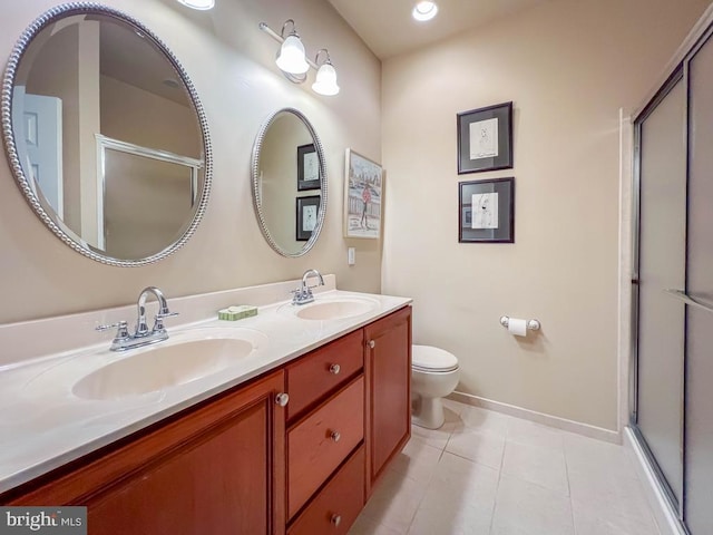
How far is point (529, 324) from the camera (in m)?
1.90
